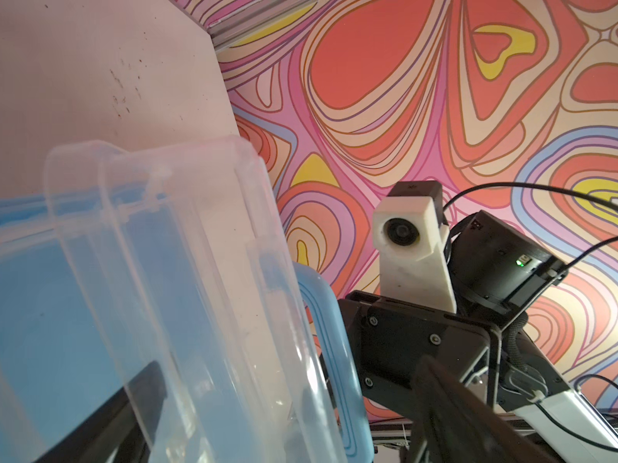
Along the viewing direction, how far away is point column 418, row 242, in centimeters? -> 16.3 cm
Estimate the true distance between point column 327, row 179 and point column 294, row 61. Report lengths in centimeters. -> 25.8 cm
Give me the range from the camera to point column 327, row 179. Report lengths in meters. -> 0.619 m
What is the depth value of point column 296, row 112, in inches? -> 23.5 in
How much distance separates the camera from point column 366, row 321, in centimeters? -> 19.2 cm
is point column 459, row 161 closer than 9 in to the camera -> No
